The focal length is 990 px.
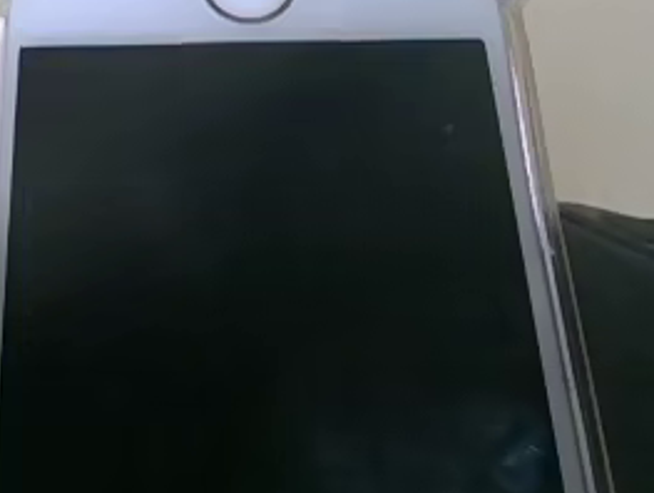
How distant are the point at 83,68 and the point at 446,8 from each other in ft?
0.126

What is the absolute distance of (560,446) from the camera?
8.8 centimetres

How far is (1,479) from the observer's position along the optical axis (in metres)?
0.080

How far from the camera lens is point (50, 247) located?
88mm

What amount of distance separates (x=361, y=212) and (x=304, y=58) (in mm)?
18

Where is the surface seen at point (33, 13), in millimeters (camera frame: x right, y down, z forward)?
(-31, -24, 98)

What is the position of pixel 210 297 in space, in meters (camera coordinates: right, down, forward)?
(-0.011, 0.005, 0.089)

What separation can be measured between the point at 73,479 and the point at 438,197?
0.137 ft

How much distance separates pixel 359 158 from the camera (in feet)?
0.315

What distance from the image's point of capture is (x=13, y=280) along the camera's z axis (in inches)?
3.41

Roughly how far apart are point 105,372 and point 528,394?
0.119 feet

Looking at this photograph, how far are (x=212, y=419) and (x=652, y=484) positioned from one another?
0.035 m

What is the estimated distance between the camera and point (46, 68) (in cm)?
9.6

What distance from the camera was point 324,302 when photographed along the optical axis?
3.53 inches

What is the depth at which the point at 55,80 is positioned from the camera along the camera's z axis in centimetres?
9.6

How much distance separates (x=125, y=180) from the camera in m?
0.092

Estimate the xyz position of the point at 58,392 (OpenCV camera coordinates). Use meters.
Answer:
(-0.023, 0.013, 0.083)

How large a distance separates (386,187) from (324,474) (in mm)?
27
